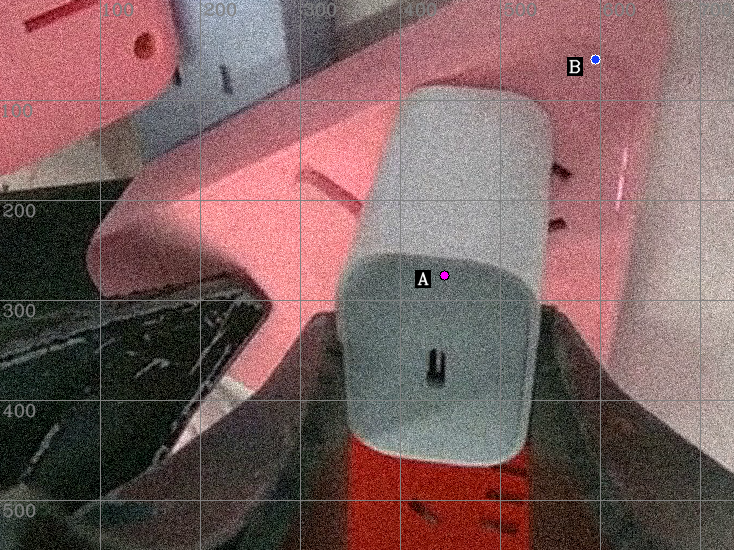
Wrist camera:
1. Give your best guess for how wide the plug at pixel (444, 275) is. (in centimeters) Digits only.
2.6
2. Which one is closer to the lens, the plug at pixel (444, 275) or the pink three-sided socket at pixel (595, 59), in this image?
plug
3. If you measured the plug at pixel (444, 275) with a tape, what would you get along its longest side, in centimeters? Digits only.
6.1
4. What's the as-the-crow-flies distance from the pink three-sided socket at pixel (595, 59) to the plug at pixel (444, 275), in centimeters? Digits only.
5.1
